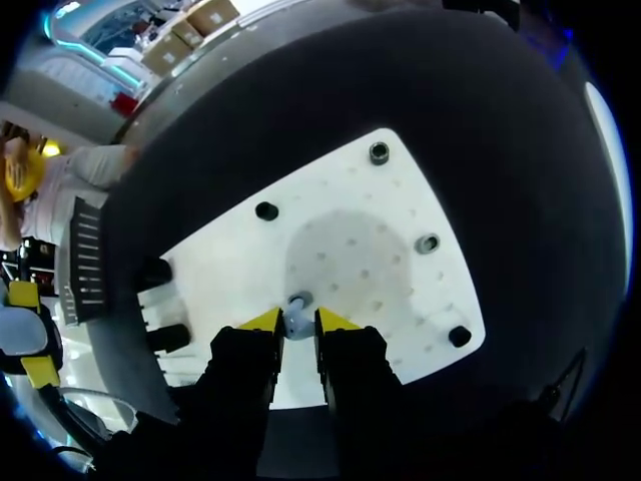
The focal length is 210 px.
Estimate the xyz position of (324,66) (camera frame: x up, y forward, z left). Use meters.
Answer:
(0.156, 0.153, -0.015)

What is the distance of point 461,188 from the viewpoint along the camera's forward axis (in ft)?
0.35

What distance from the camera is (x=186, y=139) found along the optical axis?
0.643 ft

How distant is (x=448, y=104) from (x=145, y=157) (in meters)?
0.36

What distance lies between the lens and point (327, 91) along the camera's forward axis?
14.7cm

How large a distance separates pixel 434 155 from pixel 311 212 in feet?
0.30

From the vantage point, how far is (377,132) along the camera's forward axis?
124mm

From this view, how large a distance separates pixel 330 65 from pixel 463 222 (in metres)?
0.17

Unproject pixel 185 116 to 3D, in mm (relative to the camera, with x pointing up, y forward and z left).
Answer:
(150, 208, 157)

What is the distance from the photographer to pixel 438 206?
0.11 metres

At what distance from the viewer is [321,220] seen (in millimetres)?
127

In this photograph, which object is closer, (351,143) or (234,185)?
(351,143)

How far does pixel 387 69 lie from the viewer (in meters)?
0.13

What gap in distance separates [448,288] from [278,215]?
0.11m

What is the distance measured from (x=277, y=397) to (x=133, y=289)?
0.22 meters

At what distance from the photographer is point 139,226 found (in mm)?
204

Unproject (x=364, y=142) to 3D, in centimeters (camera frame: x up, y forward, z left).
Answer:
(5.9, 12.6, -3.6)

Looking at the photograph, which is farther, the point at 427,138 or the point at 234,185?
the point at 234,185

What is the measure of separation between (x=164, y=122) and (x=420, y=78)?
89.36 inches

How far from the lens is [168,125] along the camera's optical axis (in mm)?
220

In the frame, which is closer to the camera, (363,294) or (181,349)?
(363,294)
